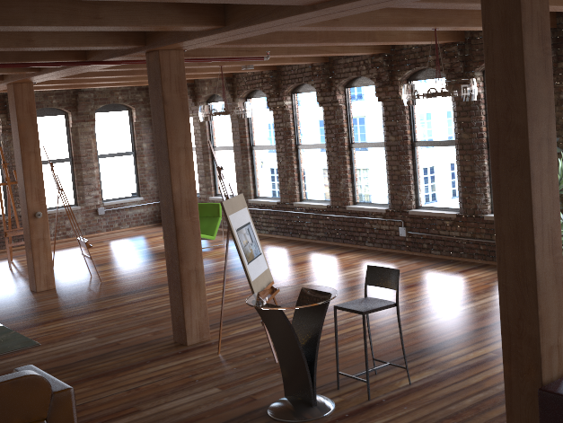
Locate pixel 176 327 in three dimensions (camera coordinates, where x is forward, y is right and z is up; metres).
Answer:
(8.57, -1.11, -1.23)

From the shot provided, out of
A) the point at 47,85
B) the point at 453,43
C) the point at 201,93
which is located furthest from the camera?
the point at 201,93

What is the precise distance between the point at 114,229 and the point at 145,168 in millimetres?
1559

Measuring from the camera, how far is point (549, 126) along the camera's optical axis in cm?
478

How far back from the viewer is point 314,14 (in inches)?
240

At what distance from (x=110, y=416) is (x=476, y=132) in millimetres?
6606

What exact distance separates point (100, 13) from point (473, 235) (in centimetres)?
686

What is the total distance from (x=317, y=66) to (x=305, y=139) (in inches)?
64.5

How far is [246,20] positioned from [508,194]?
2.83m

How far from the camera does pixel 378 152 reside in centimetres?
1284

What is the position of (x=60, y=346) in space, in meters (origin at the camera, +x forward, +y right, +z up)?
(8.91, -2.42, -1.47)

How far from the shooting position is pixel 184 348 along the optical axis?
839cm

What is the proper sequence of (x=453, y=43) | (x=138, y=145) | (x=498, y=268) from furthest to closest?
1. (x=138, y=145)
2. (x=453, y=43)
3. (x=498, y=268)

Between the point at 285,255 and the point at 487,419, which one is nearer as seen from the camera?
the point at 487,419

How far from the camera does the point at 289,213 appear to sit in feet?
48.3

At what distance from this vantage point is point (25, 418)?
549 centimetres

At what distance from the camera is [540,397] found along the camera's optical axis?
472 cm

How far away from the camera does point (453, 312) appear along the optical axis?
28.9ft

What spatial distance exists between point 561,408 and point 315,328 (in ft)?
7.09

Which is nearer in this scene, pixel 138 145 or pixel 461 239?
pixel 461 239

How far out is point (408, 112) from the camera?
39.8ft

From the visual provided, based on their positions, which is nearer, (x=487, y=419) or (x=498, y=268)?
(x=498, y=268)

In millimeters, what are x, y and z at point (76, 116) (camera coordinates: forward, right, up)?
(17177, -4380, 2046)
